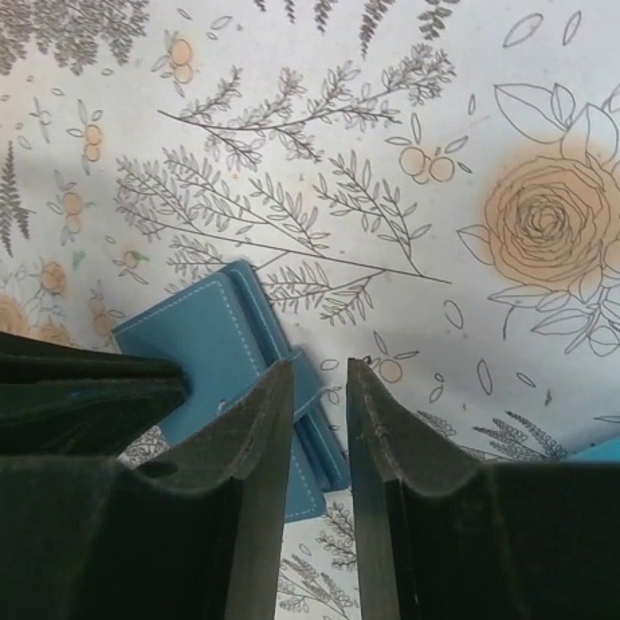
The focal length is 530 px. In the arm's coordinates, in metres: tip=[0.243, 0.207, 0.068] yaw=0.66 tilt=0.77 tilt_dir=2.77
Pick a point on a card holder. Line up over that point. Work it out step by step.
Card holder: pixel (218, 328)
Where the gripper would land: (386, 327)
Gap right in the picture ≈ -0.064 m
Gap up in the picture ≈ -0.004 m
Picture right, in the arm's axes = (cos(yaw), sin(yaw)) = (cos(0.66), sin(0.66)) = (0.790, 0.613)
Picture up, in the arm's axes = (-sin(yaw), cos(yaw)) = (-0.613, 0.790)
Move = gap right * picture right + gap up * picture up = -0.064 * (0.790, 0.613) + (-0.004) * (-0.613, 0.790) = (-0.048, -0.042) m
Goal = tip + move = (0.243, 0.207) + (-0.048, -0.042) = (0.195, 0.165) m
Length of the move = sqrt((-0.048)^2 + (-0.042)^2) = 0.064 m
Lined up before the move (within 0.02 m)? 0.064 >= 0.02, so no
